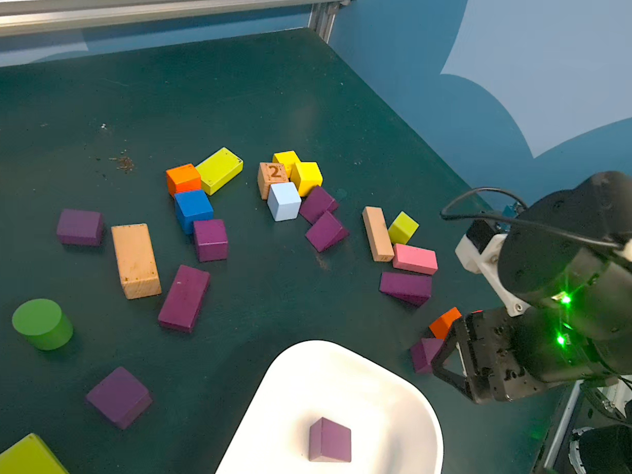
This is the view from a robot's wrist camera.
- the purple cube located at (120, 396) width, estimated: 1.4in
